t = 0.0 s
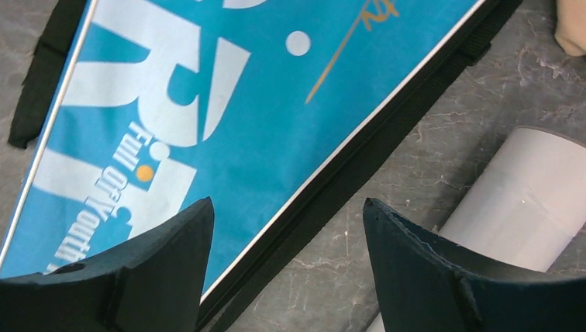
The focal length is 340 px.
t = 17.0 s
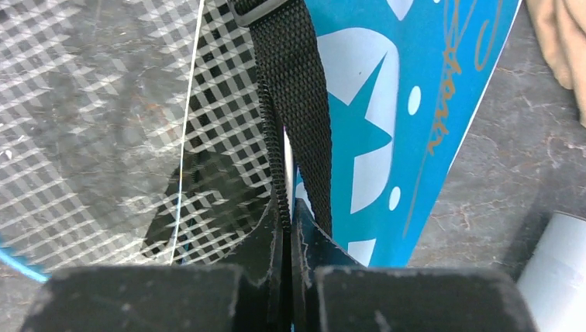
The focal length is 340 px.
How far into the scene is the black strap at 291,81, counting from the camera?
0.110 m
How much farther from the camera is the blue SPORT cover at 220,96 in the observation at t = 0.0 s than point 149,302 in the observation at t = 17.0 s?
0.195 m
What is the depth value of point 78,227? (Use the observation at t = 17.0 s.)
0.284 m
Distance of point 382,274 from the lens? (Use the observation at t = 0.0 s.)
0.118 m
